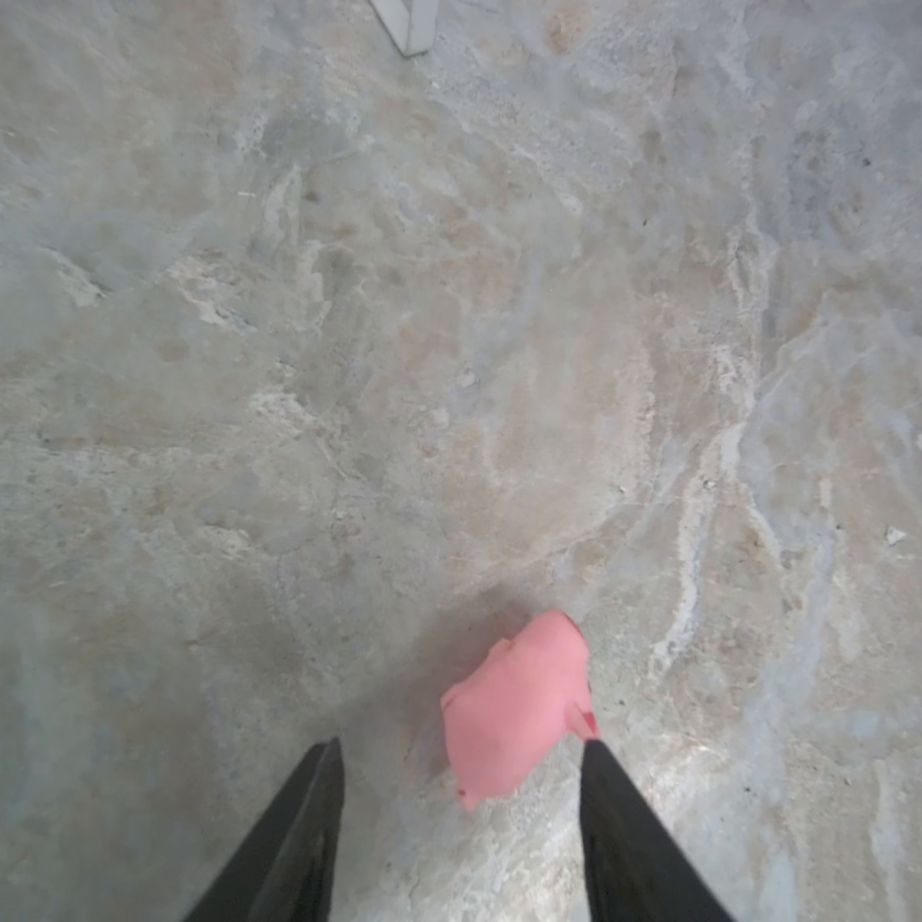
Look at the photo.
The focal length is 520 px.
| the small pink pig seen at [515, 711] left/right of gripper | Right. |
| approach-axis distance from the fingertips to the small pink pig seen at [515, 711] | 3 centimeters. |
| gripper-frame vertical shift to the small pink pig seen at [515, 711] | 2 centimeters down. |
